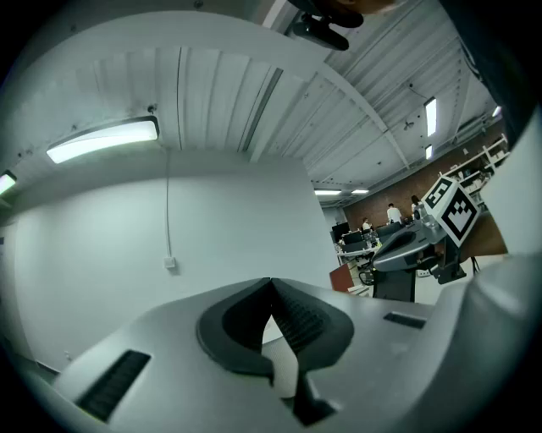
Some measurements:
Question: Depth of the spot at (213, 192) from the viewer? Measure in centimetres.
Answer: The depth is 127.0 cm.

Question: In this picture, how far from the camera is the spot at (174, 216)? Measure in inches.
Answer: Depth: 40.5 in.

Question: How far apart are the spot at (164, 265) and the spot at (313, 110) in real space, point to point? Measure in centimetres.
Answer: Close to 226.3 cm.

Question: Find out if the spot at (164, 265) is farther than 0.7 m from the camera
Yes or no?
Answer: yes

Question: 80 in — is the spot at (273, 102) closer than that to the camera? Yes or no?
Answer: yes

